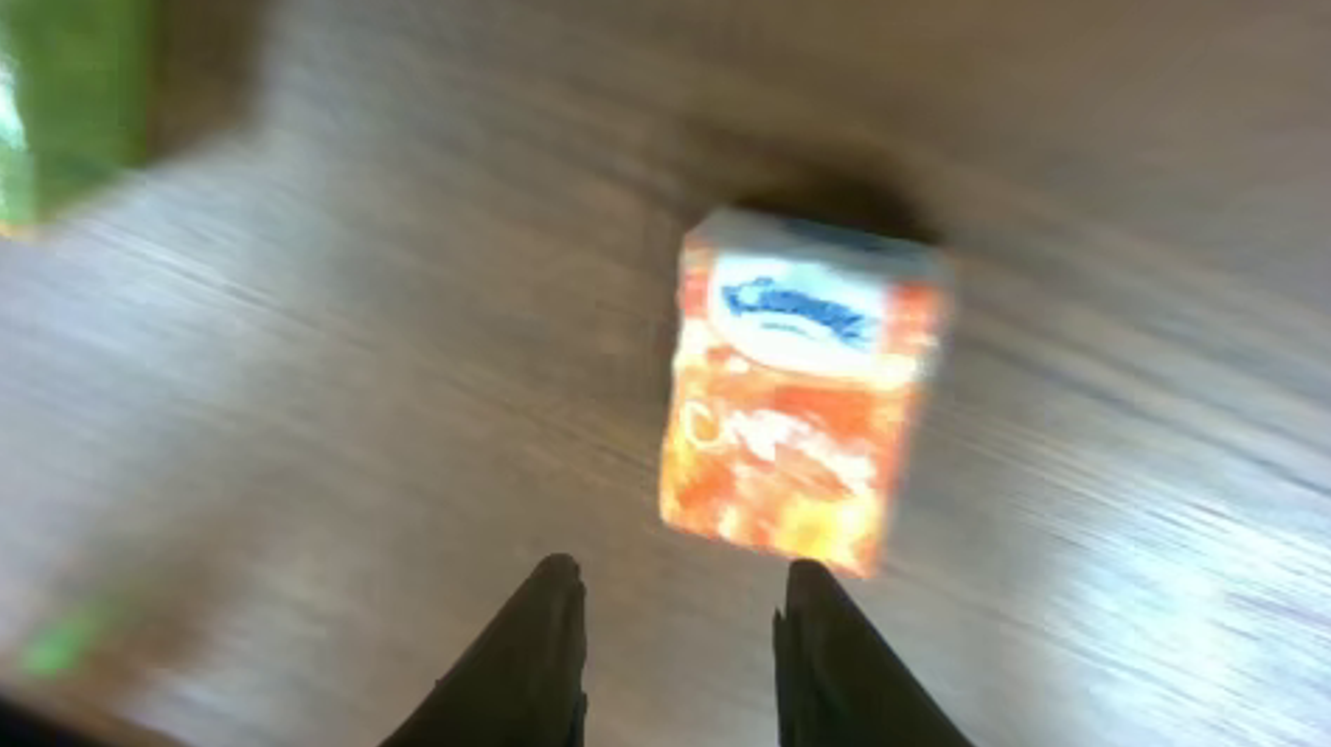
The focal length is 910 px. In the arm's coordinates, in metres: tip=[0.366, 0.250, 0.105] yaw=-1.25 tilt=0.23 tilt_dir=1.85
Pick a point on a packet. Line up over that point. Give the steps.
Packet: pixel (812, 301)
Where the gripper would land: (774, 301)
Gap right in the picture ≈ 0.008 m
Gap up in the picture ≈ 0.001 m
Picture right, in the arm's axes = (cos(yaw), sin(yaw)) = (cos(-1.25), sin(-1.25)) = (0.315, -0.949)
Picture up, in the arm's axes = (-sin(yaw), cos(yaw)) = (0.949, 0.315)
Move = gap right · picture right + gap up · picture up = 0.008 · (0.315, -0.949) + 0.001 · (0.949, 0.315) = (0.003, -0.007) m
Goal = tip + move = (0.366, 0.250) + (0.003, -0.007) = (0.369, 0.243) m
Length of the move = √(0.003² + (-0.007)²) = 0.008 m
Lined up before moving (within 0.02 m)? 0.008 < 0.02, so yes
